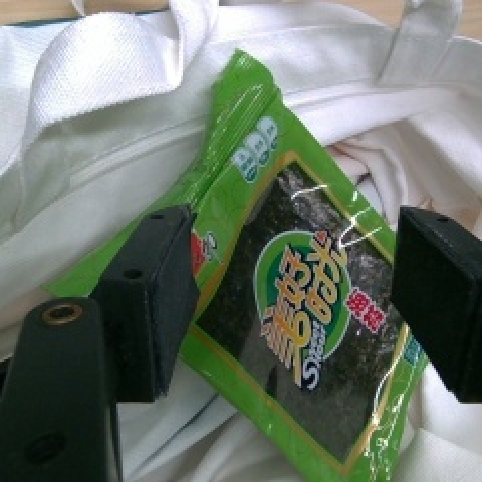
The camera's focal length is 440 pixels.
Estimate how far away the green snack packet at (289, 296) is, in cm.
16.5
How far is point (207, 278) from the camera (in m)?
0.151
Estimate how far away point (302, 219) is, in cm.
17.2
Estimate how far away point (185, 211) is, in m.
0.106
